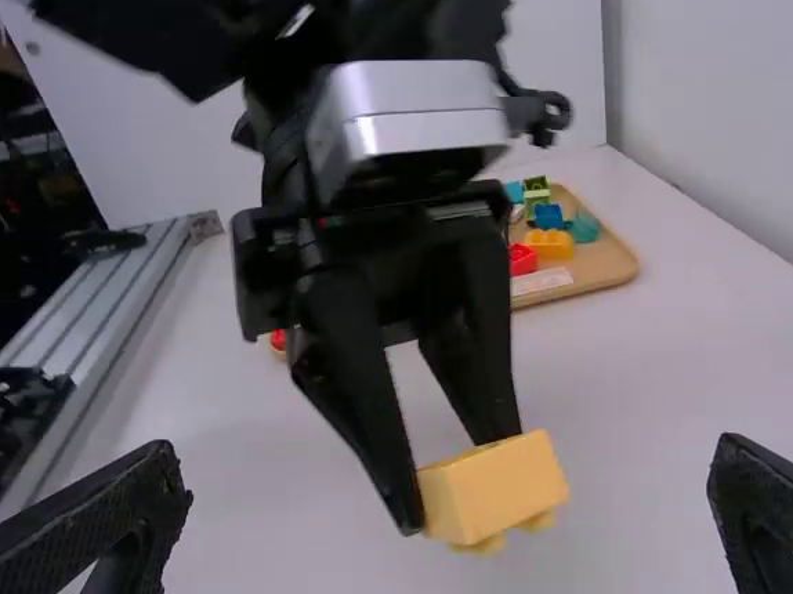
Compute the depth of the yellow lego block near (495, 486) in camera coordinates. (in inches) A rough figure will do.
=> 5 in
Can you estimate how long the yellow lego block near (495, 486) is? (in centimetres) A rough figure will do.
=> 4 cm
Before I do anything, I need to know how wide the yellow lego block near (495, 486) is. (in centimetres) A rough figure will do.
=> 2 cm
